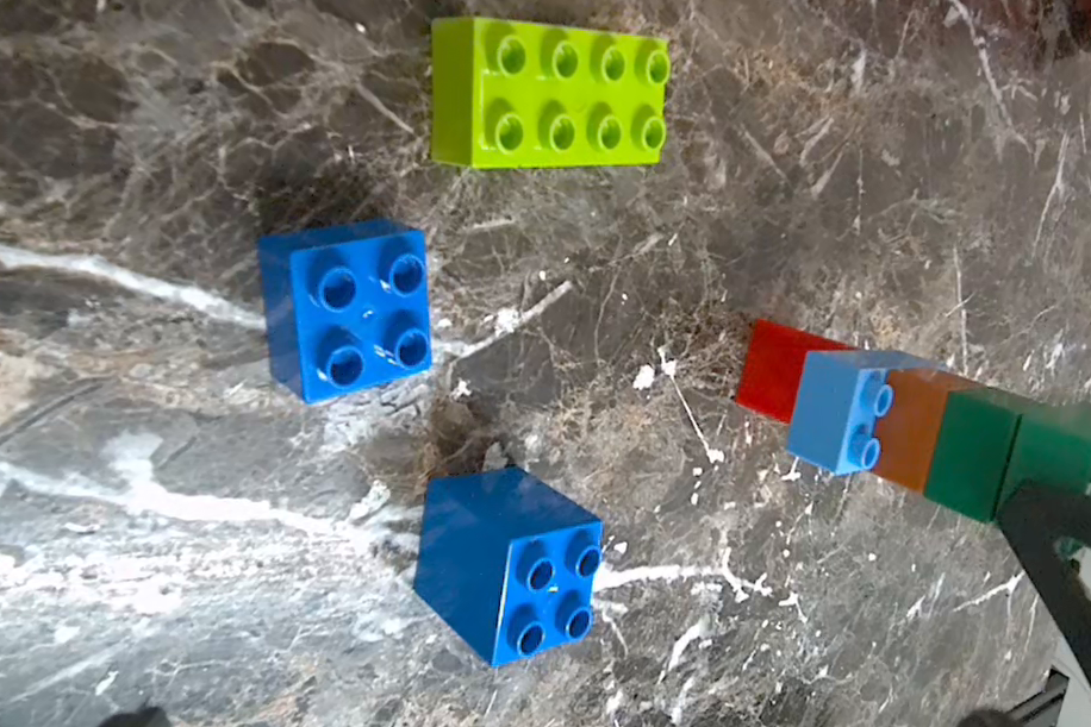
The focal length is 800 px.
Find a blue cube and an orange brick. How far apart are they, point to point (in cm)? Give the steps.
Blue cube: pixel (345, 280), depth ≈ 16.8 cm
Orange brick: pixel (917, 413), depth ≈ 23.8 cm
Gap across the image ≈ 15.6 cm
Depth gap = 23.8 - 16.8 = 7.0 cm
Total distance = √(gap across the image² + depth gap²) = √(15.6² + 7.0²) = 17.1 cm
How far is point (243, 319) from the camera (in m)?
0.178
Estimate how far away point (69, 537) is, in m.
0.164
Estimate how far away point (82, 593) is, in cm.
16.8
